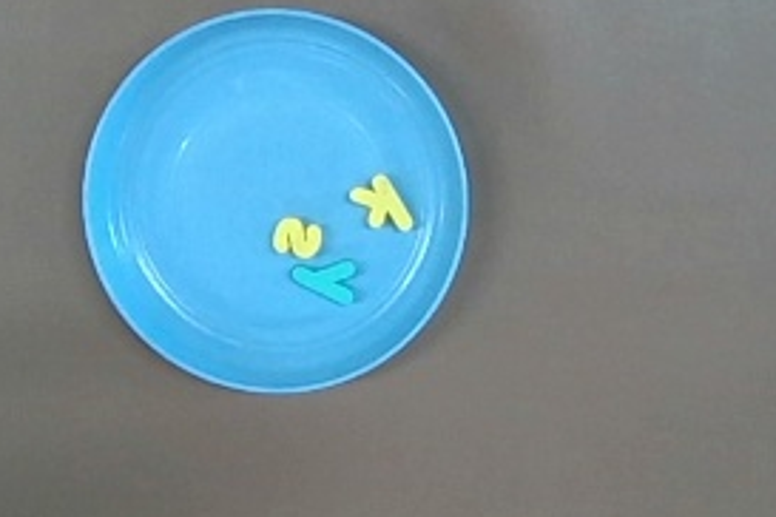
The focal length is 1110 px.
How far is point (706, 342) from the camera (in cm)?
59.1
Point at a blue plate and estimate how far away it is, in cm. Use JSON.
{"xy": [177, 271], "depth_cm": 58.5}
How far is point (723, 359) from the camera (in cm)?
59.2
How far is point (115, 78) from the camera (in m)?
0.58
